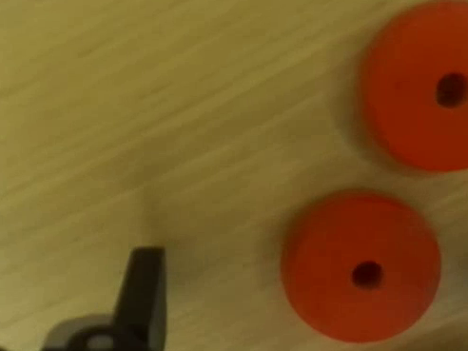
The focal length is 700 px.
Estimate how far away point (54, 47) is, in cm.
15.0
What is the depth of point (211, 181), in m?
0.16
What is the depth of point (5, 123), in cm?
15.5
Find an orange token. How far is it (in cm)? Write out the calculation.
Pixel: (361, 306)
Endpoints: (281, 266), (440, 266)
Span in the image = 440 - 281 = 159 px
Actual span ≈ 3.6 cm
Depth = focal length · actual span / span in the image = 700 · 3.6 / 159 = 15.8 cm
